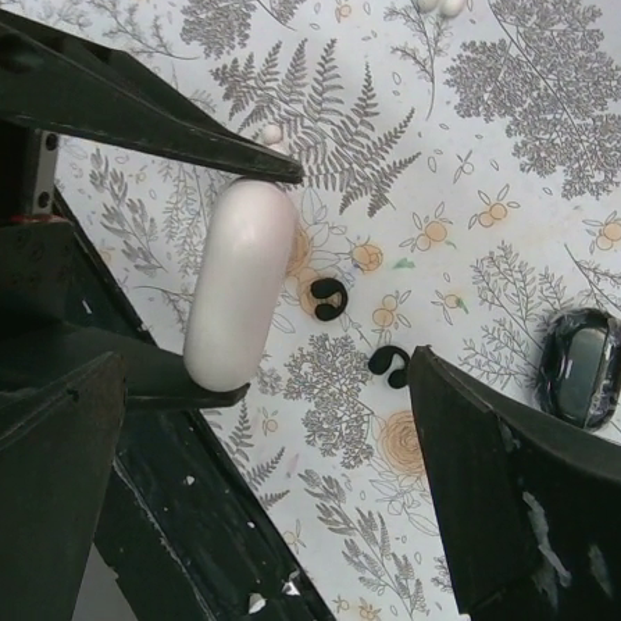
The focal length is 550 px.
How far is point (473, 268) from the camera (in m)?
0.322
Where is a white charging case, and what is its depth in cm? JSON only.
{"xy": [249, 239], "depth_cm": 14.6}
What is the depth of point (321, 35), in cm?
35.7
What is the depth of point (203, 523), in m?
0.377
